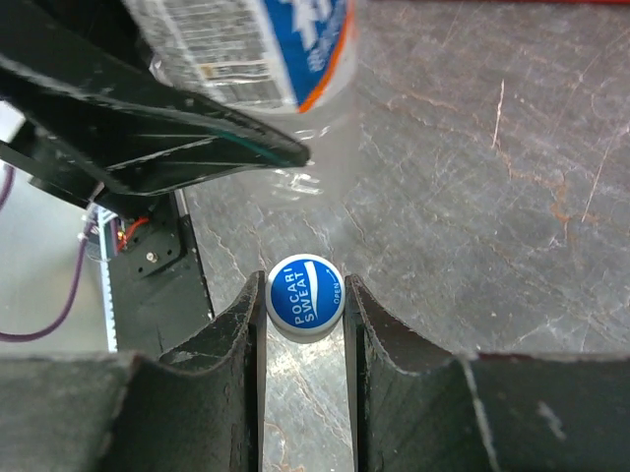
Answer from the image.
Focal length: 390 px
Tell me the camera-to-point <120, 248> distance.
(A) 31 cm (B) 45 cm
(B)
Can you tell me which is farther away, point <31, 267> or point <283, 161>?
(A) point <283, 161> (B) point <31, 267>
(B)
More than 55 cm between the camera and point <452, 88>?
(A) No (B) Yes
(A)
